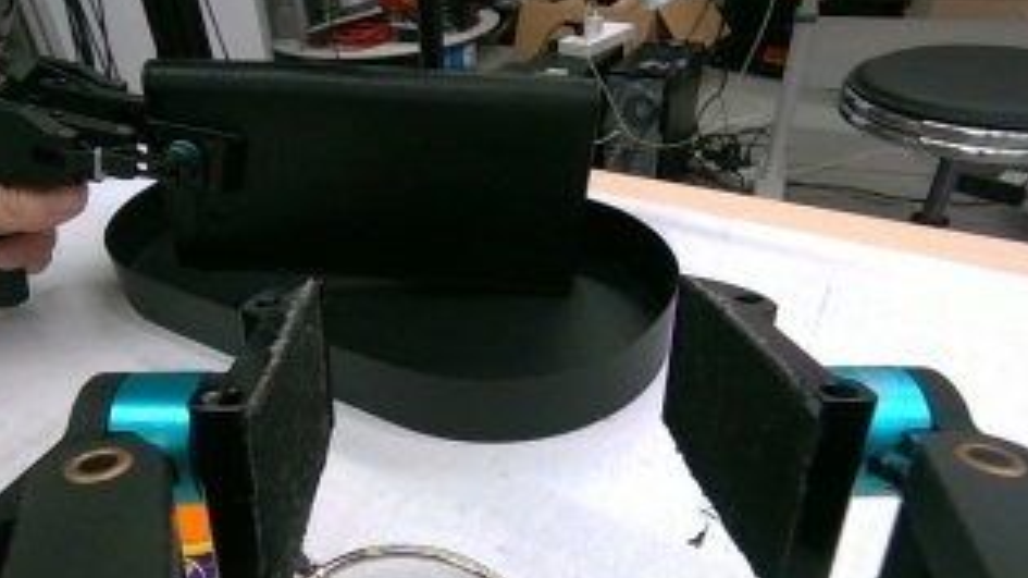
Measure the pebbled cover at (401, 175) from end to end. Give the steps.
True size ≈ 16.0 cm
Endpoints: (215, 165), (586, 186)
Size in the image = √((586 − 215)² + (186 − 165)²) = 372 px
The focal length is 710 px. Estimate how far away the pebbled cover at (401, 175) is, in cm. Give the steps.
Distance = focal length × true size / size in the image = 710 × 16.0 / 372 = 30.5 cm
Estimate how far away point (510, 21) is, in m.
3.050
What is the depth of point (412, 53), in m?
2.741
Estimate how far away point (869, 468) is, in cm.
8.1
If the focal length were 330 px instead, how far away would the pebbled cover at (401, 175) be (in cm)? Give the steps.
Distance = focal length × true size / size in the image = 330 × 16.0 / 372 = 14.2 cm
